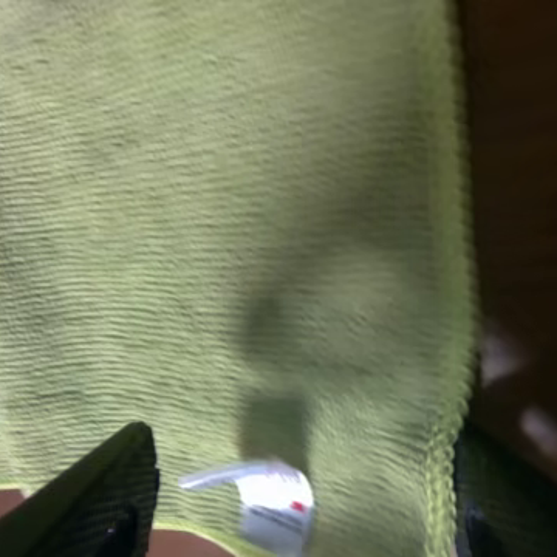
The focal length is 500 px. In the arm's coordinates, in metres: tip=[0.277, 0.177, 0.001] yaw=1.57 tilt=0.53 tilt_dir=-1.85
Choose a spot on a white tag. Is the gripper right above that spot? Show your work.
White tag: pixel (273, 485)
Where the gripper would land: (324, 429)
Error right in the image ≈ -0.014 m
Error up in the image ≈ -0.020 m
Image right, in the arm's axes = (cos(yaw), sin(yaw)) = (cos(1.57), sin(1.57)) = (0.001, 1.000)
Image up, in the arm's axes = (-sin(yaw), cos(yaw)) = (-1.000, 0.001)
Move = error right × image right + error up × image up = -0.014 × (0.001, 1.000) + (-0.020) × (-1.000, 0.001) = (0.020, -0.014) m
New position = tip + move = (0.277, 0.177) + (0.020, -0.014) = (0.297, 0.163) m
Length of the move = √(0.020² + (-0.014)²) = 0.024 m
Lined up (within 0.02 m)? 0.024 ≥ 0.02, so no
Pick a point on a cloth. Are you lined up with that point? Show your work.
Cloth: pixel (135, 184)
Where the gripper would land: (324, 429)
Error right in the image ≈ -0.052 m
Error up in the image ≈ 0.047 m
Image right, in the arm's axes = (cos(yaw), sin(yaw)) = (cos(1.57), sin(1.57)) = (0.001, 1.000)
Image up, in the arm's axes = (-sin(yaw), cos(yaw)) = (-1.000, 0.001)
Move = error right × image right + error up × image up = -0.052 × (0.001, 1.000) + 0.047 × (-1.000, 0.001) = (-0.047, -0.052) m
New position = tip + move = (0.277, 0.177) + (-0.047, -0.052) = (0.230, 0.125) m
Length of the move = √((-0.047)² + (-0.052)²) = 0.070 m
Lined up (within 0.02 m)? 0.070 ≥ 0.02, so no
